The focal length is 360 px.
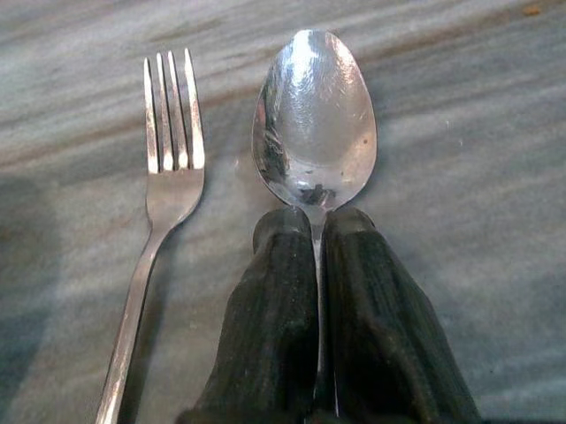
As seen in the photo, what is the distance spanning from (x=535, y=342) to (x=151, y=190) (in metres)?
0.110

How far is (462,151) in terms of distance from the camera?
105 millimetres

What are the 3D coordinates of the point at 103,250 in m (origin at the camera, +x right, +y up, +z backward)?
(-0.053, -0.013, -0.107)

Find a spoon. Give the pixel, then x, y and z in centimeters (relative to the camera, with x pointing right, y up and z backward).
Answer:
(315,123), at (1.0, 2.6, -11.3)

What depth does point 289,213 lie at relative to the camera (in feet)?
0.337

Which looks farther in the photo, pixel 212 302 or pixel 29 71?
pixel 29 71

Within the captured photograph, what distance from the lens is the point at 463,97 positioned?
0.113 m

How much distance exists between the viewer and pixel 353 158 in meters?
0.113

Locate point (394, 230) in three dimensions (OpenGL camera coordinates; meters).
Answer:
(0.031, -0.006, -0.098)

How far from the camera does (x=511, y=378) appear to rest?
2.99 inches

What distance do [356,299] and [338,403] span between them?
2.3cm

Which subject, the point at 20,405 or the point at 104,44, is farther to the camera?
the point at 104,44

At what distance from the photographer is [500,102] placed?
0.359ft

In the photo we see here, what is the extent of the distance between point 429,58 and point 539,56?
1.31 inches

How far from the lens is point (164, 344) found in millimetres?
90

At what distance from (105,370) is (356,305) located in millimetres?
65

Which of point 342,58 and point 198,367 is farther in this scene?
point 342,58

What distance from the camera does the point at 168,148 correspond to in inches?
4.91
